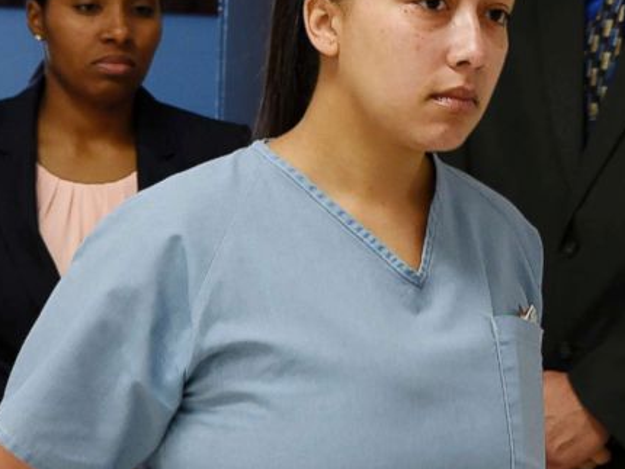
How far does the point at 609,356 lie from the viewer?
2.21 meters

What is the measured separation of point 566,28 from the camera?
2.40m

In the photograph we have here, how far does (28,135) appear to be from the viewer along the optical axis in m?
2.39

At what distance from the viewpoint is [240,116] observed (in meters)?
3.01

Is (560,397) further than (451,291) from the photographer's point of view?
Yes

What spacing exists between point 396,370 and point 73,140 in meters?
1.15

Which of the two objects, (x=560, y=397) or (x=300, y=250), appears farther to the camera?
(x=560, y=397)

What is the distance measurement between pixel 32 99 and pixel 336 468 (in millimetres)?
1210

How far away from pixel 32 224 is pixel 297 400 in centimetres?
101

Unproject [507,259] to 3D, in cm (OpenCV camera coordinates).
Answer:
(16, 2, 157)

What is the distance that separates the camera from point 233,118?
3.03 meters

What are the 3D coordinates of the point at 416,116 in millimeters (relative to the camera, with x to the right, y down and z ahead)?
(78, -88, 1463)

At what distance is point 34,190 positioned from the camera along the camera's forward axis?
92.0 inches

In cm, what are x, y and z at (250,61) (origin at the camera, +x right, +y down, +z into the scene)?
(-9, -26, 300)

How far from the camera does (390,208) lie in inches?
58.9

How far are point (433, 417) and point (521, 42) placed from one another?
1.13 m

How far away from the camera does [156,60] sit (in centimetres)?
598

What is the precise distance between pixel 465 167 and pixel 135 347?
1160mm

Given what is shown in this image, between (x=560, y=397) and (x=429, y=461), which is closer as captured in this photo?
(x=429, y=461)

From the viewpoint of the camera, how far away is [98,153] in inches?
96.3

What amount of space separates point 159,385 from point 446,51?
0.33 m
